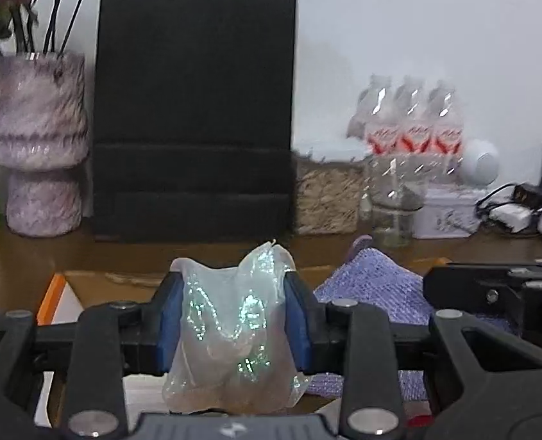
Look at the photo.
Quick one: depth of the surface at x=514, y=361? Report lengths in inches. 3.1
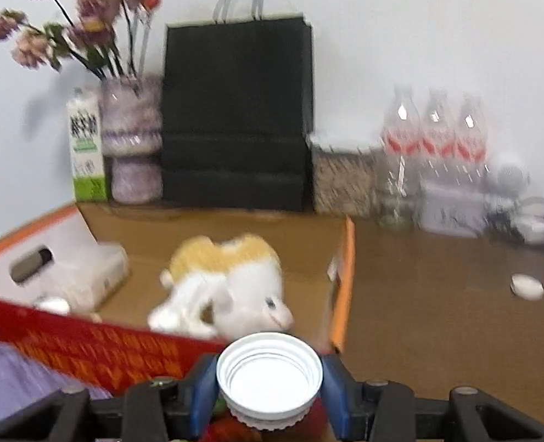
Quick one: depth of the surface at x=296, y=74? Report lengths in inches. 24.1
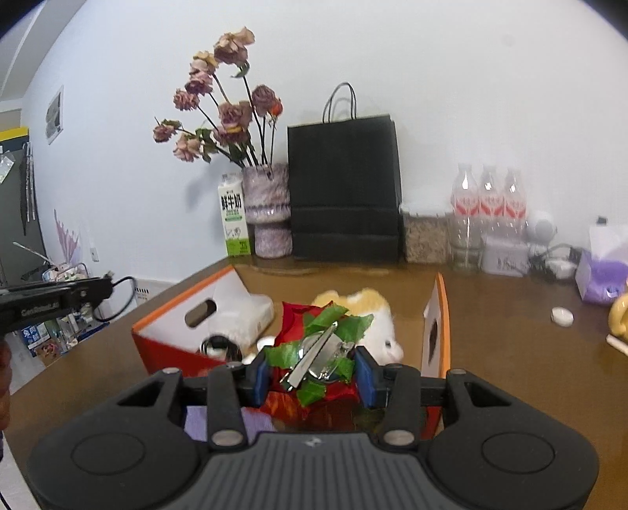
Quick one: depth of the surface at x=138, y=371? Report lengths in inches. 13.2
